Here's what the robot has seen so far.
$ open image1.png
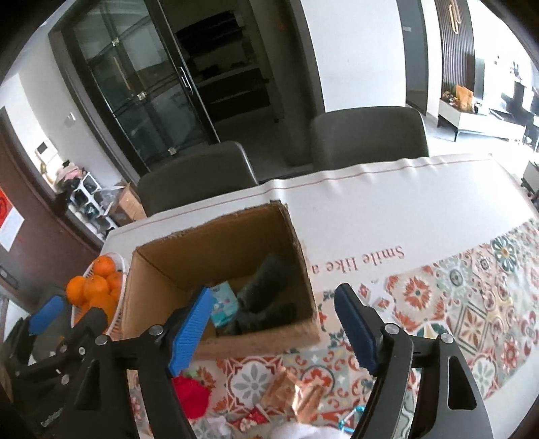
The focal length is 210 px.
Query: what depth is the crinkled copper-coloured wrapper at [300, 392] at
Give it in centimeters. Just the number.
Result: 20.8
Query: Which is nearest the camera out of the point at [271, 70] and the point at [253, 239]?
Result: point at [253, 239]
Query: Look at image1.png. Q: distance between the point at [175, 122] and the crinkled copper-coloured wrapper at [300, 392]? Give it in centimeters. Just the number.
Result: 154.4
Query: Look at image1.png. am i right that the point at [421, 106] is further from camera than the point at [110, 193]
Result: yes
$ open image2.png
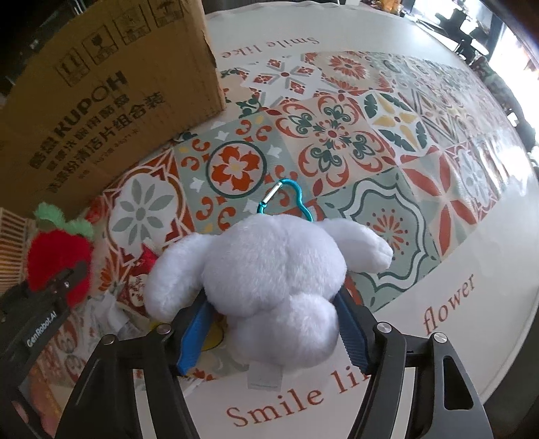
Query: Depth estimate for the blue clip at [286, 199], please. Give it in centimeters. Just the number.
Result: 15.6
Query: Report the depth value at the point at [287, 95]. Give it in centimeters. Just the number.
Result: 17.8
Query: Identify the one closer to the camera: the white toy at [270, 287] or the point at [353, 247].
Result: white toy at [270, 287]
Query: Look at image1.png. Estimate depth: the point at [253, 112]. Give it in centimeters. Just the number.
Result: 271.7
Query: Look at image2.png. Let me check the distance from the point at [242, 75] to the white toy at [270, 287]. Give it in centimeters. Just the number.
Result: 22.7
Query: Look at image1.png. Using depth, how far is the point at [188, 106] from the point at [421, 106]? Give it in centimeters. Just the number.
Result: 295.6
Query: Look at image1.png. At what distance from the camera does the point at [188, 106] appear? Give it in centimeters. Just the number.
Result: 110.2
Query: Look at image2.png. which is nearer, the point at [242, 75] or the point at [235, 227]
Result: point at [235, 227]
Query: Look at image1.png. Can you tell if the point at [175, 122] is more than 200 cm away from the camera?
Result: no
